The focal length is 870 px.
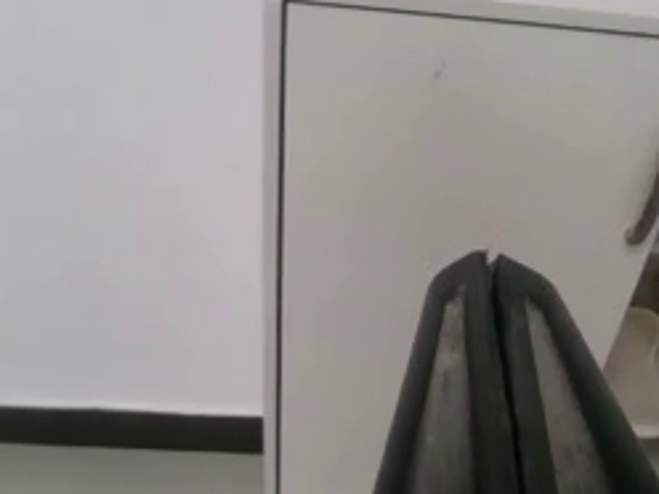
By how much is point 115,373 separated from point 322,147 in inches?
28.48

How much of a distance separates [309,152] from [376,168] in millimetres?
46

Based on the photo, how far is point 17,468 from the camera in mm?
1254

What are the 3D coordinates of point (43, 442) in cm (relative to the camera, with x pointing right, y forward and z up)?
(-40.8, 127.9, -28.2)

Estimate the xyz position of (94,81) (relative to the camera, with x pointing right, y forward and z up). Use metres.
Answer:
(-0.233, 0.917, 0.165)

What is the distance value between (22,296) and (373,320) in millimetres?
594

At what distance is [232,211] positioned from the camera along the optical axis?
101.2 cm

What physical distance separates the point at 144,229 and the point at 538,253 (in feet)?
1.780

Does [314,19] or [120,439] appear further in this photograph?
[120,439]

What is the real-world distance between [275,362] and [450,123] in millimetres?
250

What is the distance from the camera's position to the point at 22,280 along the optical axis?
1.094m

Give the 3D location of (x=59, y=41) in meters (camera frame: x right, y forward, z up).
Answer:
(-0.258, 0.893, 0.198)

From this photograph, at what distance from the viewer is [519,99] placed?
55.1cm

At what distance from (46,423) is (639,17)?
1.016 metres

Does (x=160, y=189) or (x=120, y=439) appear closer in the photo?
(x=160, y=189)

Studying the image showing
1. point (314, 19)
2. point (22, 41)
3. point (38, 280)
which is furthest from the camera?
point (38, 280)

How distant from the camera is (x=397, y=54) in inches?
20.82

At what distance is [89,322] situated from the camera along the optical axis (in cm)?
113.7

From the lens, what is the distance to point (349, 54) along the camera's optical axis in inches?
20.80

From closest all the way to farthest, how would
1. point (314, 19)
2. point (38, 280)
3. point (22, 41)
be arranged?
point (314, 19) < point (22, 41) < point (38, 280)

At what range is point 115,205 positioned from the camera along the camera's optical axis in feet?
3.334

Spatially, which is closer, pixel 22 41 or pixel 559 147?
pixel 559 147

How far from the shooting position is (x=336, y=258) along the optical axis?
0.635 meters
